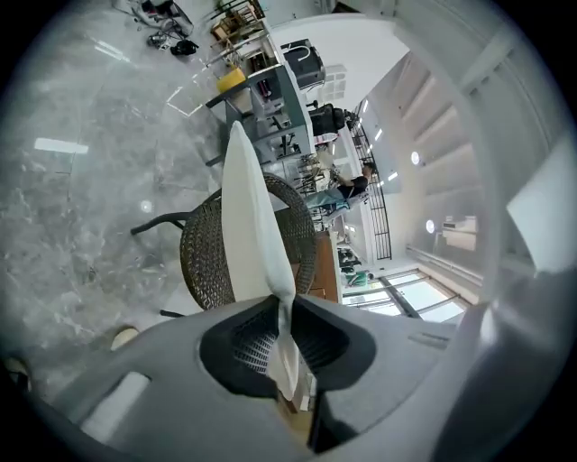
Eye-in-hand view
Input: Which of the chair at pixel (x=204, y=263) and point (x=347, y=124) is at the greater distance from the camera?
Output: point (x=347, y=124)
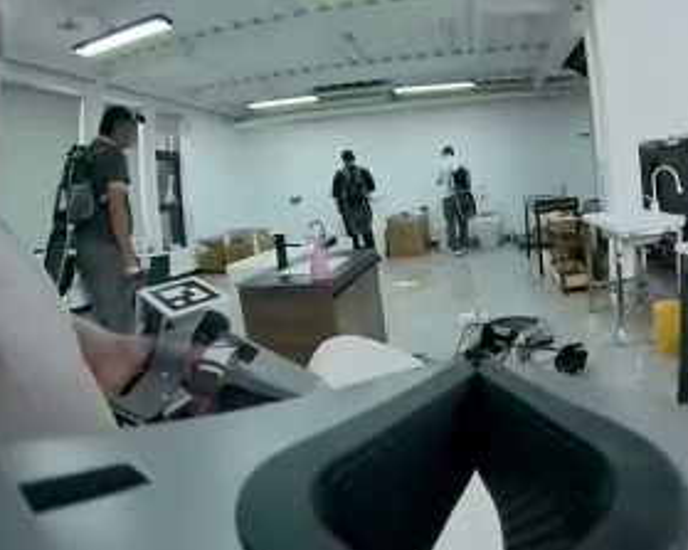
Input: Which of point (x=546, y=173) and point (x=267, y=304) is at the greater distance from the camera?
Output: point (x=546, y=173)
